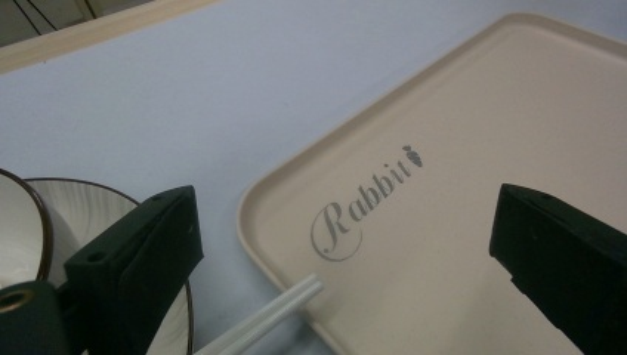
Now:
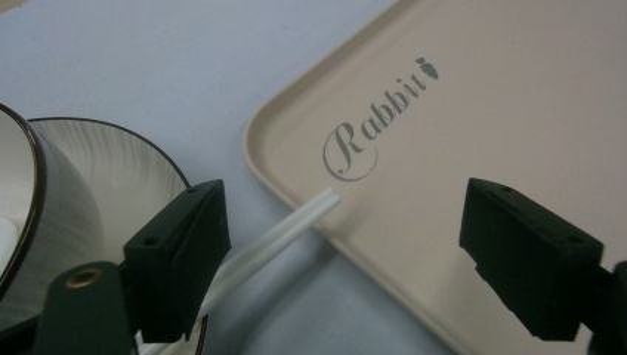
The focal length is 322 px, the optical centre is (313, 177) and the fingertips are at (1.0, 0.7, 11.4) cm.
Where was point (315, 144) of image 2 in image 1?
[304, 221]
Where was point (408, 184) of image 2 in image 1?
[390, 268]
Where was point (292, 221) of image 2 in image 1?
[277, 303]
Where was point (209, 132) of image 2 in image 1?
[204, 199]
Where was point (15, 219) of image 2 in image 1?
[2, 278]
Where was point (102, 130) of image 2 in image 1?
[105, 196]
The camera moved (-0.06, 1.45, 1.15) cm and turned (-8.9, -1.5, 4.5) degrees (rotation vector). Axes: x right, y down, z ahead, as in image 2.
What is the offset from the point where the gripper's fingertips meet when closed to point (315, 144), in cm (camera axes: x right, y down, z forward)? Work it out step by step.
In image 1: (304, 221)
Lens distortion: small
With the camera's turn undone = (304, 221) rotated by (8.9, 1.5, -4.5) degrees = (314, 171)
Shift in y = 171 - 144 = 27 px
Pixels from centre = 171 - 177 = -6 px
Depth = (focal length * move down - pixels from centre * move ahead) / shift = (322 * 1.45 - (-6) * 1.15) / 27 = (466.9 - (-6.9)) / 27 = 473.8 / 27 = 17.5 cm
Right of the camera = (x - centre x) * depth / focal length = (315 - 313) * 17.5 / 322 = 0.1 cm
Down from the camera = (y - centre y) * depth / focal length = (144 - 177) * 17.5 / 322 = -1.8 cm
From the fingertips = (right, down, depth) - fingertips = (0.1, -1.8, 17.5) - (1.0, 0.7, 11.4) = (-0.9, -2.5, 6.1) cm
Between the fingers? no
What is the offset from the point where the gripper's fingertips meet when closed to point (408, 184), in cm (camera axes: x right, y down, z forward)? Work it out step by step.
In image 1: (390, 268)
Lens distortion: small
With the camera's turn undone = (390, 268) rotated by (8.9, 1.5, -4.5) degrees = (401, 210)
Shift in y = 210 - 184 = 26 px
Pixels from centre = 210 - 177 = 33 px
Depth = (focal length * move down - pixels from centre * move ahead) / shift = (322 * 1.45 - 33 * 1.15) / 26 = (466.9 - 37.95) / 26 = 428.95 / 26 = 16.5 cm
Right of the camera = (x - centre x) * depth / focal length = (408 - 313) * 16.5 / 322 = 4.9 cm
Down from the camera = (y - centre y) * depth / focal length = (184 - 177) * 16.5 / 322 = 0.4 cm
From the fingertips = (right, down, depth) - fingertips = (4.9, 0.4, 16.5) - (1.0, 0.7, 11.4) = (3.9, -0.3, 5.1) cm
Between the fingers? no
